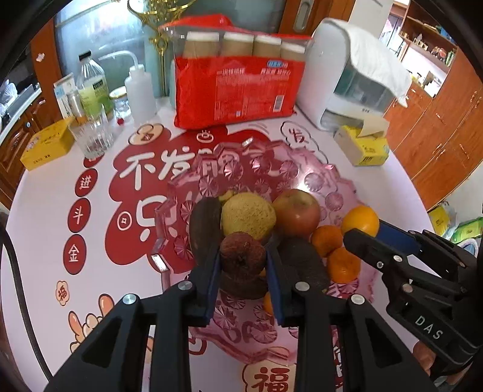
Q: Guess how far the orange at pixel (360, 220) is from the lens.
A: approximately 12.1 cm
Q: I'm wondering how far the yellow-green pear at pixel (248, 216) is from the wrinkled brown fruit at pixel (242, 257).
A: approximately 8.0 cm
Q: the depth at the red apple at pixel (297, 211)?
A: approximately 21.1 cm
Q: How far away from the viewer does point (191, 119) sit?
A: approximately 31.6 cm
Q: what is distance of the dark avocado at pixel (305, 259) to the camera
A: approximately 18.6 cm
